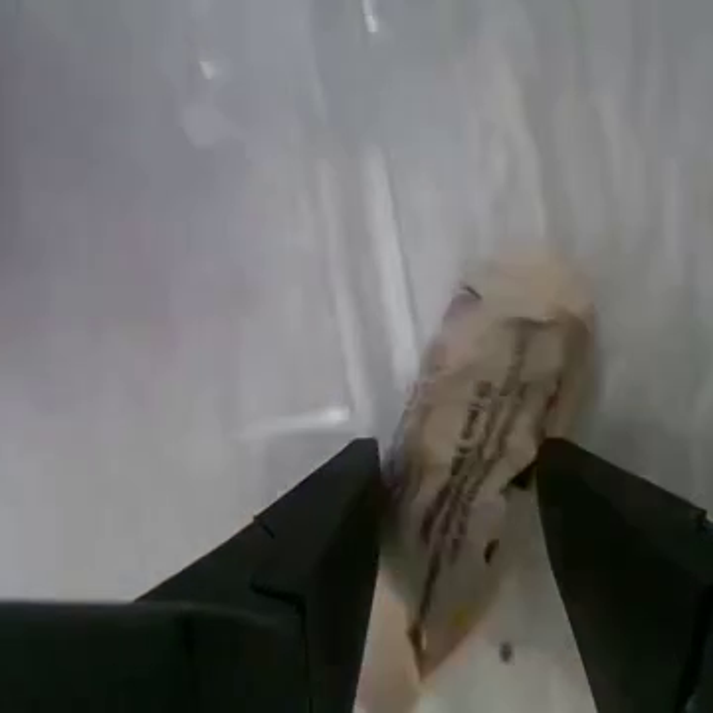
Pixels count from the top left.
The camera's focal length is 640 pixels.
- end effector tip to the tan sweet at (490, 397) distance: 1.5 centimeters
